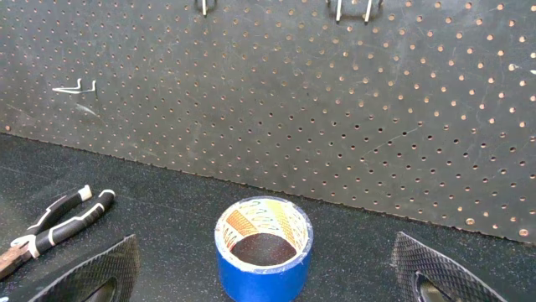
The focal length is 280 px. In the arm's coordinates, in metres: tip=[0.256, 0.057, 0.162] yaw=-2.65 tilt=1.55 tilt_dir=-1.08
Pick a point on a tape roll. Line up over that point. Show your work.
Tape roll: pixel (263, 215)
Spot straight below the gripper: below the image
Error right in the image ≈ -0.002 m
Error up in the image ≈ 0.135 m
Image right, in the arm's axes = (cos(yaw), sin(yaw)) = (cos(-2.65), sin(-2.65)) = (-0.882, -0.472)
Image up, in the arm's axes = (-sin(yaw), cos(yaw)) = (0.472, -0.882)
Move = error right · image right + error up · image up = -0.002 · (-0.882, -0.472) + 0.135 · (0.472, -0.882) = (0.065, -0.118) m
Goal = tip + move = (0.256, 0.057) + (0.065, -0.118) = (0.321, -0.061) m
Length of the move = √(0.065² + (-0.118)²) = 0.135 m
Lined up already (within 0.02 m)? 0.135 ≥ 0.02, so no
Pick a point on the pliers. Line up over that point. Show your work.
Pliers: pixel (43, 235)
Spot straight below the gripper: below the image
Error right in the image ≈ -0.224 m
Error up in the image ≈ 0.123 m
Image right, in the arm's axes = (cos(yaw), sin(yaw)) = (cos(-2.65), sin(-2.65)) = (-0.882, -0.472)
Image up, in the arm's axes = (-sin(yaw), cos(yaw)) = (0.472, -0.882)
Move = error right · image right + error up · image up = -0.224 · (-0.882, -0.472) + 0.123 · (0.472, -0.882) = (0.256, -0.003) m
Goal = tip + move = (0.256, 0.057) + (0.256, -0.003) = (0.512, 0.054) m
Length of the move = √(0.256² + (-0.003)²) = 0.256 m
Lined up already (within 0.02 m)? 0.256 ≥ 0.02, so no
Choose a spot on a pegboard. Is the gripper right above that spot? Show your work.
Pegboard: pixel (369, 117)
Spot straight below the gripper: below the image
Error right in the image ≈ 0.115 m
Error up in the image ≈ 0.223 m
Image right, in the arm's axes = (cos(yaw), sin(yaw)) = (cos(-2.65), sin(-2.65)) = (-0.882, -0.472)
Image up, in the arm's axes = (-sin(yaw), cos(yaw)) = (0.472, -0.882)
Move = error right · image right + error up · image up = 0.115 · (-0.882, -0.472) + 0.223 · (0.472, -0.882) = (0.004, -0.251) m
Goal = tip + move = (0.256, 0.057) + (0.004, -0.251) = (0.260, -0.194) m
Length of the move = √(0.004² + (-0.251)²) = 0.251 m
Lined up (within 0.02 m)? 0.251 ≥ 0.02, so no
